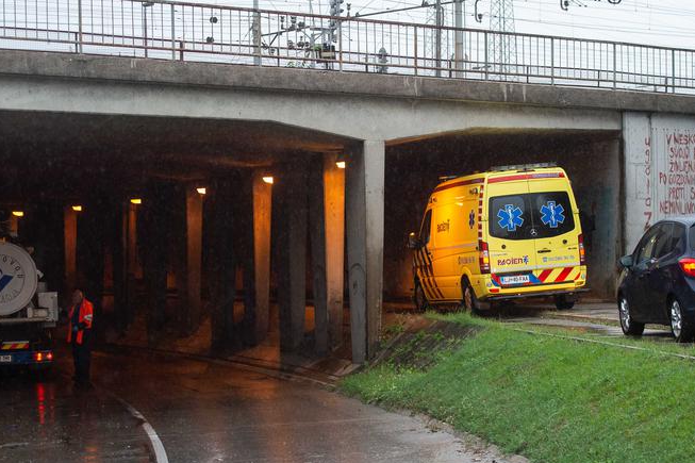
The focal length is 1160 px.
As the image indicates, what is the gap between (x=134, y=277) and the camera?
48.5 metres

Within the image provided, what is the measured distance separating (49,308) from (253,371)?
4.88m

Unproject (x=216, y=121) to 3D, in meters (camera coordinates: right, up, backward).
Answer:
(-2.37, 1.98, -21.08)

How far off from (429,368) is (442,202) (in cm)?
645

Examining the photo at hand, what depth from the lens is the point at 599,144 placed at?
88.3ft

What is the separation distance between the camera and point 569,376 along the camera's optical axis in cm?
1357

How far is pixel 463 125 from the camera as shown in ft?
77.8

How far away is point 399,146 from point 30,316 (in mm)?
9306

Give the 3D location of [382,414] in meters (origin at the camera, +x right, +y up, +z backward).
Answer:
(0.53, -2.78, -17.62)

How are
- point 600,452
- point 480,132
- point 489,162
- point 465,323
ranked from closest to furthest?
point 600,452 < point 465,323 < point 480,132 < point 489,162

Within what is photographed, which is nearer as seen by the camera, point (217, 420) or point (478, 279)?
point (217, 420)

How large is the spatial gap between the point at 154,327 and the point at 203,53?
17398mm

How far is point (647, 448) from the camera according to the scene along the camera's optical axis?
9716 millimetres

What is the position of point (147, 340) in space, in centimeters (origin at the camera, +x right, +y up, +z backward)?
(-636, -345, -3686)

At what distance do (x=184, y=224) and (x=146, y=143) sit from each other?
10975 mm

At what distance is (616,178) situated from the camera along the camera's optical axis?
26.4 m

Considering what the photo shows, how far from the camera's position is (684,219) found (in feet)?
51.3

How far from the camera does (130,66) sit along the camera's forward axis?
1955 centimetres

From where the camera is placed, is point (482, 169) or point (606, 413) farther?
point (482, 169)

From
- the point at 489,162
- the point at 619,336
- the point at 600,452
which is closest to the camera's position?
the point at 600,452

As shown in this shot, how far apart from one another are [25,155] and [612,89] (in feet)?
43.5

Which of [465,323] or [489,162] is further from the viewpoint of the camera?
[489,162]

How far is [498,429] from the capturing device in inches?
516
